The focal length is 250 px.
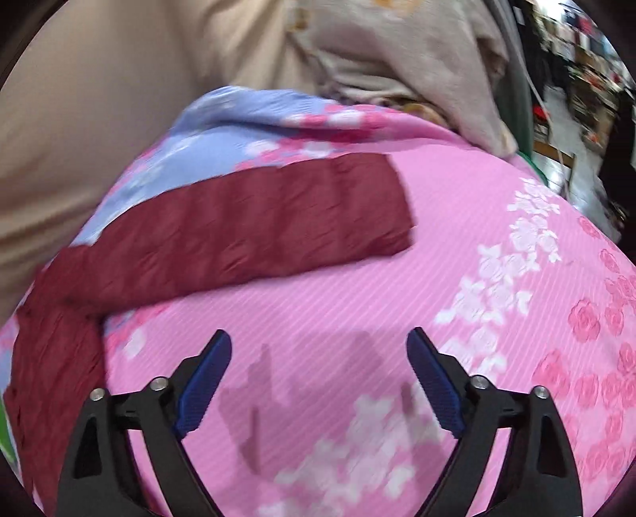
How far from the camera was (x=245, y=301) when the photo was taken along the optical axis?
0.632ft

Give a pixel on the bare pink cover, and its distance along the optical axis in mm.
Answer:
(457, 247), 178 mm

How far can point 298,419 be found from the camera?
0.131 meters

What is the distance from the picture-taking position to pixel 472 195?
8.02 inches

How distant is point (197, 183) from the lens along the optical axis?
0.904ft

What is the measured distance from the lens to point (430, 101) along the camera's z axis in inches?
9.44

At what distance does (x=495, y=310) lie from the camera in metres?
0.142

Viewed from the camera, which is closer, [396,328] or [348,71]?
[396,328]

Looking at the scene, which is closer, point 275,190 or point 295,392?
point 295,392

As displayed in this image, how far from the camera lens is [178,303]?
0.207 m

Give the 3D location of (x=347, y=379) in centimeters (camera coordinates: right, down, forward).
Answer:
(1.7, 7.0, 14.0)

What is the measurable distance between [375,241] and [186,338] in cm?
17.8

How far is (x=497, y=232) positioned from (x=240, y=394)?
9.67 inches

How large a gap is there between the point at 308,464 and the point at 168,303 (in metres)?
0.192

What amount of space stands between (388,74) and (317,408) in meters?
0.381

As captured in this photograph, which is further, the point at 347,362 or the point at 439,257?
the point at 439,257

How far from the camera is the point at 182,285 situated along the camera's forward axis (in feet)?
0.678

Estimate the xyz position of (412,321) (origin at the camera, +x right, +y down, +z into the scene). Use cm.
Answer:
(6.1, 3.6, 15.4)
